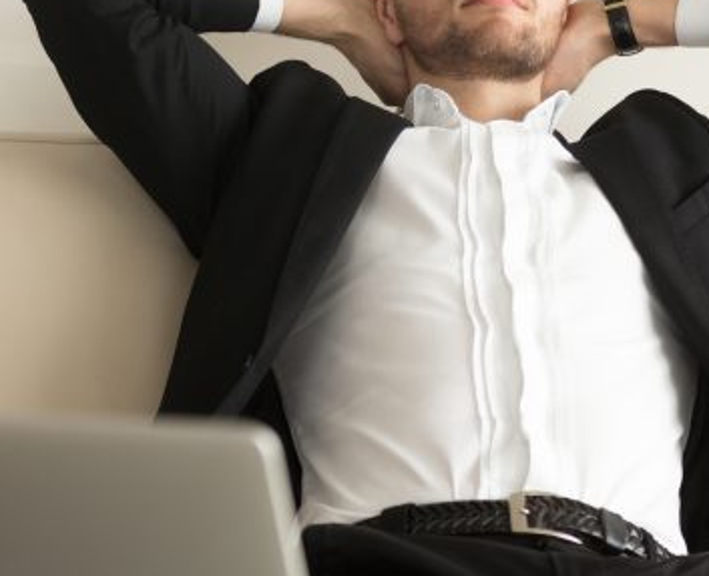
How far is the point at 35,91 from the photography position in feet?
8.37

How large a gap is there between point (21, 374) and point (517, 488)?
1.94ft

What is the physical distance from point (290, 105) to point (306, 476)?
439mm

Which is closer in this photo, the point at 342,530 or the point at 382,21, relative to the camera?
the point at 342,530

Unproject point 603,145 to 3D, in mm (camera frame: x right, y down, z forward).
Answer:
(287, -165, 2102)

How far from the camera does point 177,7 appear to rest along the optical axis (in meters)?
2.24

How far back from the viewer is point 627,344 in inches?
78.5

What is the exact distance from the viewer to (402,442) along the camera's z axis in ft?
6.27

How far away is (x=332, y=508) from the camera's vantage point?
6.29 ft

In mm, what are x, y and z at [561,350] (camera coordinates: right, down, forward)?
(221, 66, 1947)

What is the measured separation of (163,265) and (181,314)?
0.21 ft

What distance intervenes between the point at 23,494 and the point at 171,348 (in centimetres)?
117

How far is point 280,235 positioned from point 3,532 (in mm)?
1097

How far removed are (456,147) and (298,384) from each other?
326 mm

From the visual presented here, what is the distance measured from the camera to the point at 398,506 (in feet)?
6.00

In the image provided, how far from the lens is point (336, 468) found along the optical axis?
77.0 inches

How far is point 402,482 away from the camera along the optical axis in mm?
1888

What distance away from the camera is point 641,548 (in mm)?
1828

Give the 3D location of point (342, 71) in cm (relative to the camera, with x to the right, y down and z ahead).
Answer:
(-2, -30, 255)

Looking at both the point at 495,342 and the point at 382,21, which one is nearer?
the point at 495,342
